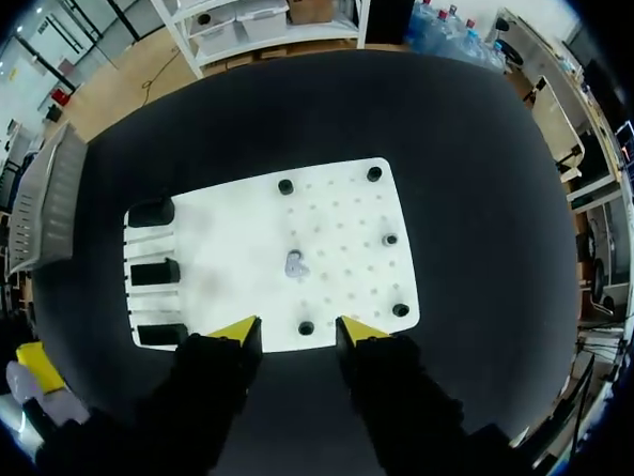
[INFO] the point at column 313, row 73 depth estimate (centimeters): 23.0
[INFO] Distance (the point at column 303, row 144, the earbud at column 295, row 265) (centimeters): 12.4
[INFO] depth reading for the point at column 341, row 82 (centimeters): 22.6
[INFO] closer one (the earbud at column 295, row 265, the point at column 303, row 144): earbud at column 295, row 265
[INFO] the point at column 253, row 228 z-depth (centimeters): 19.3
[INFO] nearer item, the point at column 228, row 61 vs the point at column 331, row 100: point at column 331, row 100
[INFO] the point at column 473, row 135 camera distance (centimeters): 21.5
